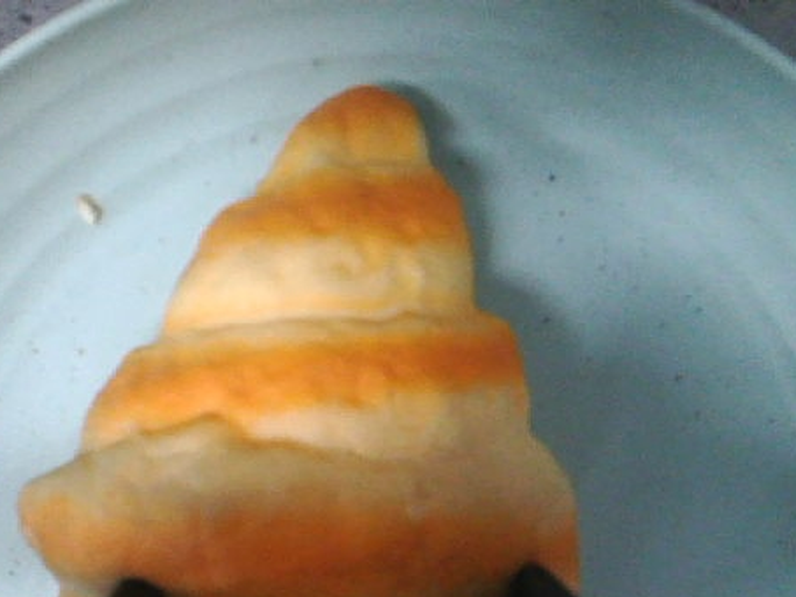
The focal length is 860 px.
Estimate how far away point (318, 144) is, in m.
0.129
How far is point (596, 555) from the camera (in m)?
0.157
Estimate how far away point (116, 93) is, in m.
0.135
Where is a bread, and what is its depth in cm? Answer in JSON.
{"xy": [315, 460], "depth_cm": 10.9}
